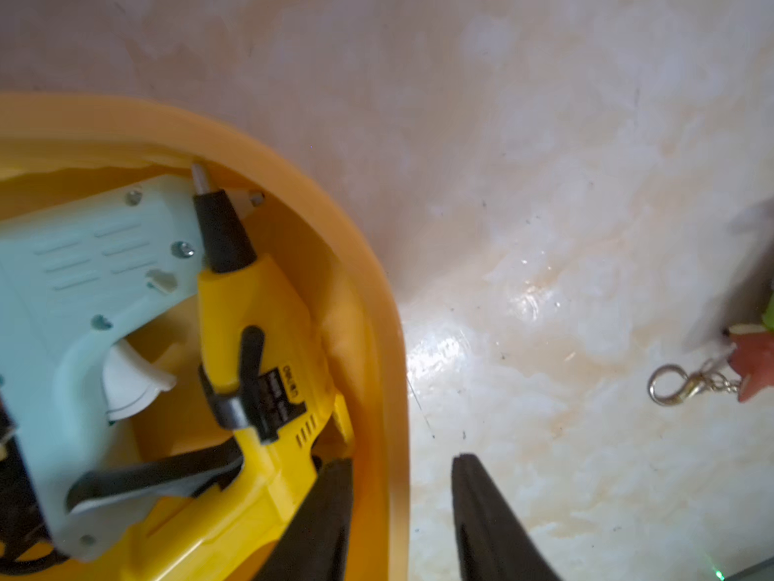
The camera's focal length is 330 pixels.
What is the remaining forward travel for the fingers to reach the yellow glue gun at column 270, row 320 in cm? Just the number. 2.8
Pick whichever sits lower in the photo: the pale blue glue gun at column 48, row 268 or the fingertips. the fingertips
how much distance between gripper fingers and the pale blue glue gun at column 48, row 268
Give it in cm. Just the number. 11.3
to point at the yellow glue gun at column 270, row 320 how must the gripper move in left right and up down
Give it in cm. left 4.1 and up 3.4
